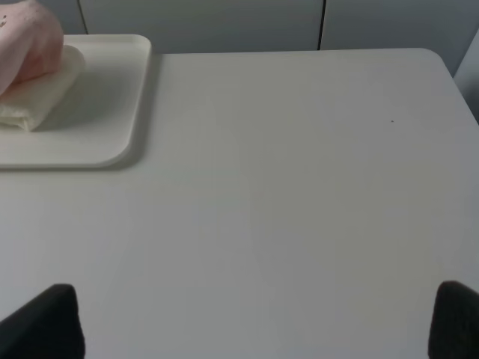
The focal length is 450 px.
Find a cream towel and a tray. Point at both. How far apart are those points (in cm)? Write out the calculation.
Cream towel: at (37, 98), depth ~ 51.8 cm
Tray: at (105, 120), depth ~ 54.3 cm
Difference across the image ~ 7.2 cm
Depth difference = 54.3 - 51.8 = 2.5 cm
Total distance = sqrt(difference across the image**2 + depth difference**2) = sqrt(7.2**2 + 2.5**2) = 7.6 cm
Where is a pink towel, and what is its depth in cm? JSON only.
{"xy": [30, 41], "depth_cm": 47.9}
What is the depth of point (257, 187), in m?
0.475
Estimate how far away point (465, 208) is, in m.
0.463
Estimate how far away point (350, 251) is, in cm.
42.6
